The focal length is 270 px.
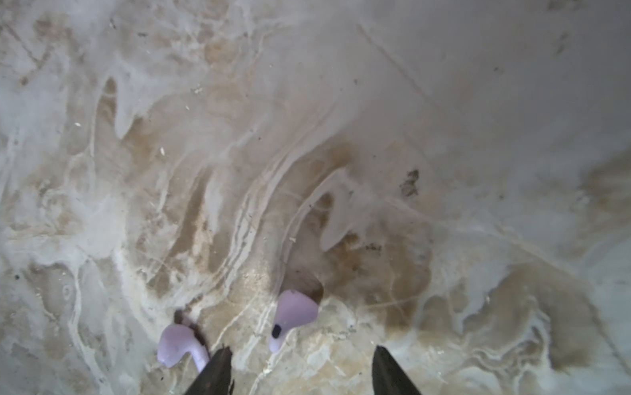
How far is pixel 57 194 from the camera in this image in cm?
12.0

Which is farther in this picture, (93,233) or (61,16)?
(93,233)

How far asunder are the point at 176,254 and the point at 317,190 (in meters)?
0.070

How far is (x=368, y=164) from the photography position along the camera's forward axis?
0.312ft

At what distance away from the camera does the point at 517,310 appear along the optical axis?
99 mm

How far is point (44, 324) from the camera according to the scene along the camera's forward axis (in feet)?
0.467

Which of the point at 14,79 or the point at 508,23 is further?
the point at 14,79

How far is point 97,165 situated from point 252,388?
121 millimetres

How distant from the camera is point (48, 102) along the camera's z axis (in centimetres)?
10.9

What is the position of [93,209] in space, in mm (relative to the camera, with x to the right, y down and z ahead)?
(-103, 5, 118)

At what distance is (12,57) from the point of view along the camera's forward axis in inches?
4.20

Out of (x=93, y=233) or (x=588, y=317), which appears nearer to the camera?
(x=588, y=317)

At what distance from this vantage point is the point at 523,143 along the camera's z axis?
87 millimetres

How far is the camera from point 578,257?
9.2cm

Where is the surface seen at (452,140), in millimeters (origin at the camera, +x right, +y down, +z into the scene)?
(44, -17, 89)

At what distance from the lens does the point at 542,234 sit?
92 mm

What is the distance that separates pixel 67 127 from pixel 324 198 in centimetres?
11.4

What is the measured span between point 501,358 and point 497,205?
5.8 centimetres

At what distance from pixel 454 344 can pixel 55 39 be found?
19.2 centimetres

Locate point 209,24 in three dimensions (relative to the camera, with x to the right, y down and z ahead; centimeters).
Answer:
(-3.7, -5.5, 9.2)

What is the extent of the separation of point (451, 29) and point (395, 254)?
6.9 cm
